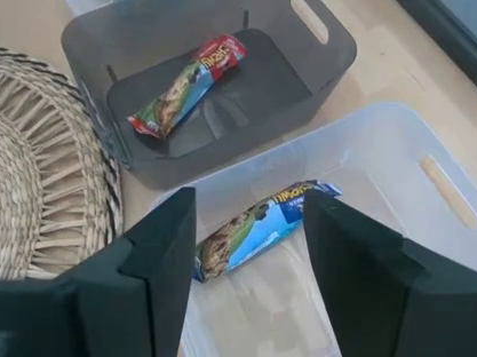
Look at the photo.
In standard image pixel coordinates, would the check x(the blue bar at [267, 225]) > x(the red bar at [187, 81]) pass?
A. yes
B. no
A. yes
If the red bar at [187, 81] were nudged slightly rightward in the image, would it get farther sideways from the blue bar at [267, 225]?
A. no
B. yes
A. no
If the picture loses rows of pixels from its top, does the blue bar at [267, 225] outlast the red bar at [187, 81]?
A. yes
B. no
A. yes
